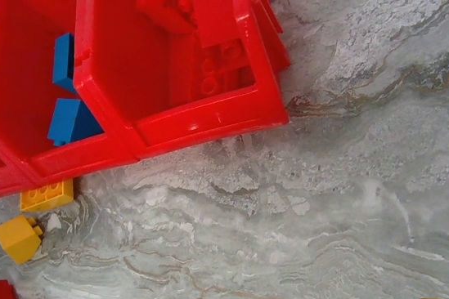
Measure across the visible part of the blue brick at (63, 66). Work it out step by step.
Physical size ≈ 5.0 cm
Endpoints: (62, 35), (64, 87)
Size in pixels = √((64 − 62)² + (87 − 35)²) = 52 px
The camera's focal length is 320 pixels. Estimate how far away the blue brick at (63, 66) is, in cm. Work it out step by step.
Distance = focal length × physical size ÷ size in pixels = 320 × 5.0 ÷ 52 = 30.8 cm
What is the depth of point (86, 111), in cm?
28.0
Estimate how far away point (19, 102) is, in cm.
28.0
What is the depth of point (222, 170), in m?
0.245
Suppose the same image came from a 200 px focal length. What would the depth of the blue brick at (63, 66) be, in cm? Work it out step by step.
Distance = focal length × physical size ÷ size in pixels = 200 × 5.0 ÷ 52 = 19.2 cm
